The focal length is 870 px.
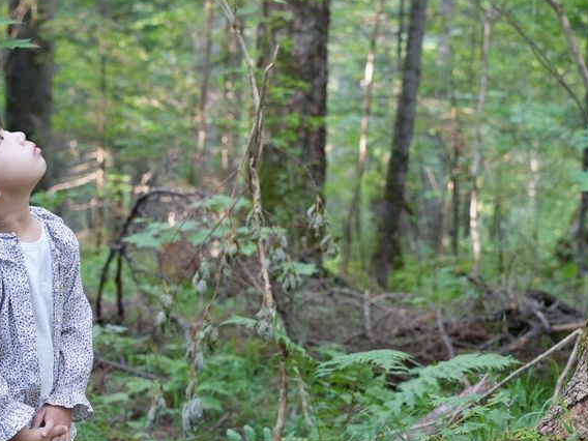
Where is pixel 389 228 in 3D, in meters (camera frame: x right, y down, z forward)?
(1.23, 0.10, 11.18)

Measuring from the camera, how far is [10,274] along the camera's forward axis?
2.58 metres

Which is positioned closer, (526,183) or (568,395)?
(568,395)

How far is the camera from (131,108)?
14.3m

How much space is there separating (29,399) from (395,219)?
28.9 ft

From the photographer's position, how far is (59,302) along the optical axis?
2760 millimetres

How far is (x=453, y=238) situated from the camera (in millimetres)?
13515

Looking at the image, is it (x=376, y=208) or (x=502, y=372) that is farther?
(x=376, y=208)

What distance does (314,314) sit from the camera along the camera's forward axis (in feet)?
21.9

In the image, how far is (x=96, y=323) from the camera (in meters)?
6.47

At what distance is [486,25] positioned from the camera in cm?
1208

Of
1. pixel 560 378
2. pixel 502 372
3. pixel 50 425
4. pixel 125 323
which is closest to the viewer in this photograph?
pixel 50 425

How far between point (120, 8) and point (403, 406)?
11.7m

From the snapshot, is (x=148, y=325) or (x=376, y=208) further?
(x=376, y=208)

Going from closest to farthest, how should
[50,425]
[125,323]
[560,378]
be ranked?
[50,425], [560,378], [125,323]

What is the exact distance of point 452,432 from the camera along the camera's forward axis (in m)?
3.30

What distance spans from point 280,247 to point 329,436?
1.07m

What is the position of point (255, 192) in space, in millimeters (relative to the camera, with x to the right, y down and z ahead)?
(-169, -125, 3839)

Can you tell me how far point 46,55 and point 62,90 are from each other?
6.98m

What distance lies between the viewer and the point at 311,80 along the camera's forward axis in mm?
8047

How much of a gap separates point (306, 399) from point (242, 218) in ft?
12.6

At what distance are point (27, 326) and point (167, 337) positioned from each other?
361 centimetres

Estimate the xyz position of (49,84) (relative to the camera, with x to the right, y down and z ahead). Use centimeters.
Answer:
(-280, -156, 1015)
